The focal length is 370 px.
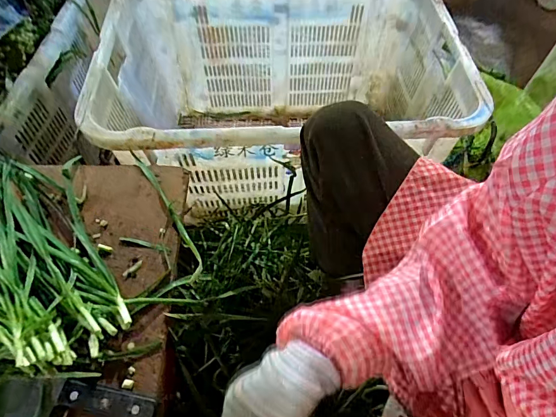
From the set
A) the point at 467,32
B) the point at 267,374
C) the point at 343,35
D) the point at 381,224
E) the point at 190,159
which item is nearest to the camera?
the point at 267,374

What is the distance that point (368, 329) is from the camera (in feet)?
1.088

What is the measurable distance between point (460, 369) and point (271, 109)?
885 mm

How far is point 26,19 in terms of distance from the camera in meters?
0.680

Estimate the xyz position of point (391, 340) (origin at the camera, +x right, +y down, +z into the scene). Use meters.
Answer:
(0.101, 0.117, 0.323)

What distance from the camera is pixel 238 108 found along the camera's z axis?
1057mm

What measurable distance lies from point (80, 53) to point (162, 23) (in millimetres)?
185

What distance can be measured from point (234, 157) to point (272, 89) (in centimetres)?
45.7

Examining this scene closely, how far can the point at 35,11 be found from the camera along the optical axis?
2.417 ft

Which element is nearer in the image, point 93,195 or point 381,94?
point 93,195

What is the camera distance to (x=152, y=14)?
0.830m

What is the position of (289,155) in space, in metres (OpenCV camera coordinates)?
(0.020, -0.091, 0.637)

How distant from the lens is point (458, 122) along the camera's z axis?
0.591m

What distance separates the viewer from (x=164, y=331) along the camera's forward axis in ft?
1.405

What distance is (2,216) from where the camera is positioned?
48.2cm

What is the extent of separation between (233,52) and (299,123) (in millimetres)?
270

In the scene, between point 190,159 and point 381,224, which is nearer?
point 381,224

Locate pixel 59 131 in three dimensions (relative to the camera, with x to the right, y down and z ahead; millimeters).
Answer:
(-425, -150, 756)

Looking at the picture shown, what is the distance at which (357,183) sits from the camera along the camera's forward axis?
19.11 inches

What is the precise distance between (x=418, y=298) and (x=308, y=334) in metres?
0.109

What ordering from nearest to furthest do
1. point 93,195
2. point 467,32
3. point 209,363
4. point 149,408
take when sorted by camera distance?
1. point 149,408
2. point 93,195
3. point 209,363
4. point 467,32

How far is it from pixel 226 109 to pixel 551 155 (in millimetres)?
935
